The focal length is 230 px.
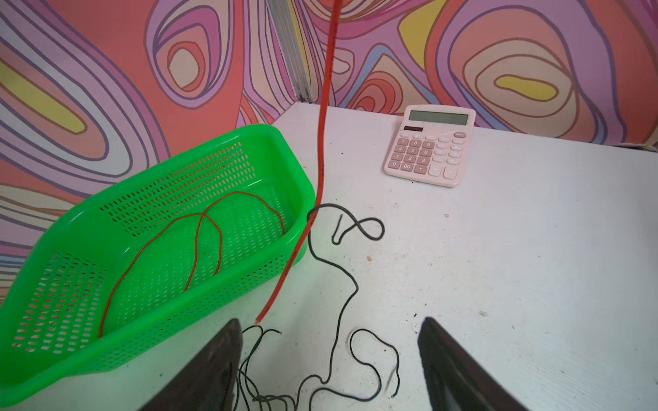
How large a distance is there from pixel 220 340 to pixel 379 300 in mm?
230

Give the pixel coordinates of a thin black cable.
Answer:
(357, 288)

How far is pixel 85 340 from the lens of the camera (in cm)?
30.4

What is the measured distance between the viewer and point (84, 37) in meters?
0.332

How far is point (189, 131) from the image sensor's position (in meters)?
0.473

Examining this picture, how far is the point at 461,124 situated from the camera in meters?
0.394

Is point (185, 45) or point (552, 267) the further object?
point (185, 45)

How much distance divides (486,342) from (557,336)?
0.065 metres

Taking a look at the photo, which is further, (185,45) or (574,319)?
(185,45)

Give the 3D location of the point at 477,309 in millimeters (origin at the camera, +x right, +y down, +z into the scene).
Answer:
(160, 111, 252)

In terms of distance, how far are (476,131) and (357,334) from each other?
1.269ft

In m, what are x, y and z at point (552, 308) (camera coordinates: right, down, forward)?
(0.231, 0.104, 0.239)

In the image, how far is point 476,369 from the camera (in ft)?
0.212

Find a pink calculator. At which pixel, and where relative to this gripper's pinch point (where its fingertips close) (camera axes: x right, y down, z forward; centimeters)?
[430,145], offset (16.9, -14.0, 29.5)

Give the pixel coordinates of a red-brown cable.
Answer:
(196, 251)

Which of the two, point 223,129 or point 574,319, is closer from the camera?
point 574,319

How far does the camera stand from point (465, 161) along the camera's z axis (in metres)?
0.360

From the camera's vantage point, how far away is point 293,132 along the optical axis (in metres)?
0.550

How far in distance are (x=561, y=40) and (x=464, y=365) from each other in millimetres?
489

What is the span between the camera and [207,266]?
355 mm
